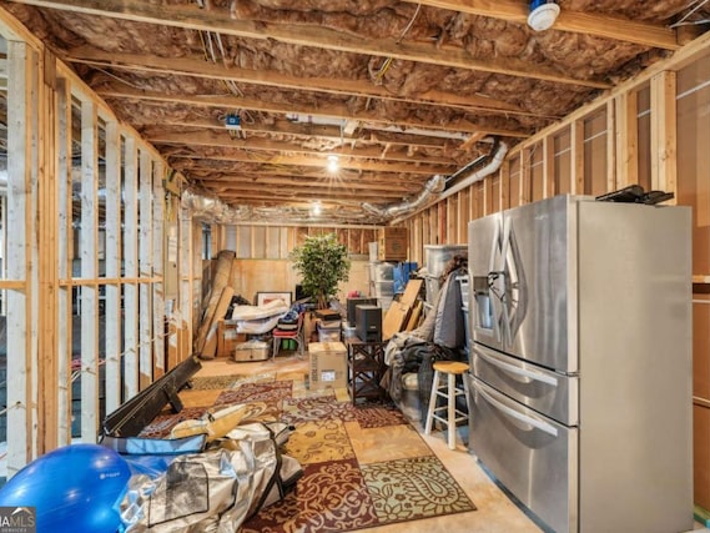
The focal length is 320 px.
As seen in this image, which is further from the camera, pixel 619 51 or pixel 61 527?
pixel 619 51

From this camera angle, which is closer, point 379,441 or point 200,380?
point 379,441

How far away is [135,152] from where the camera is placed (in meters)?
3.11

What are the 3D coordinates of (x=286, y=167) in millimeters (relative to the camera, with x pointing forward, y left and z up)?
(4310, 920, 1321)

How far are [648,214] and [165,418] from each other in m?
4.21

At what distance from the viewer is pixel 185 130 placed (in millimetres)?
3273

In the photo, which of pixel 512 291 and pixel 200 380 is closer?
pixel 512 291

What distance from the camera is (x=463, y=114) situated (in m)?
2.91

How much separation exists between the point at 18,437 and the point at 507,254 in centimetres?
303

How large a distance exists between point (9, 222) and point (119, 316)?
4.07ft

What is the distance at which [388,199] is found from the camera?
234 inches

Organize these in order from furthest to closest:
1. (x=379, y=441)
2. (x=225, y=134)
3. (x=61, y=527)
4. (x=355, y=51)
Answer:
(x=225, y=134) > (x=379, y=441) > (x=355, y=51) > (x=61, y=527)

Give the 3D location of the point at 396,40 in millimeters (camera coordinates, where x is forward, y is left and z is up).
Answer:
(1955, -250, 1373)

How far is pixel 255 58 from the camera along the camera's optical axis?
217 cm

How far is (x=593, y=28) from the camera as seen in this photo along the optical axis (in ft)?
5.76

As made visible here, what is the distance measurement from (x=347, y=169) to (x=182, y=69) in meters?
2.39

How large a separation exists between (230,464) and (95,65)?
9.08 ft

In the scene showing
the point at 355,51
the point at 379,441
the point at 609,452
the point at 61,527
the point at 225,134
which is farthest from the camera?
the point at 225,134

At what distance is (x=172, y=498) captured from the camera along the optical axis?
1.58 metres

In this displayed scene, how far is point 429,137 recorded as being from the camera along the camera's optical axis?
11.3 ft

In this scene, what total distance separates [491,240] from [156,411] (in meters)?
3.34

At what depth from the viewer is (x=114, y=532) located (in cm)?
154

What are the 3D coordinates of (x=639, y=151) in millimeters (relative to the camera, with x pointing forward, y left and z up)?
(2256, -1999, 807)
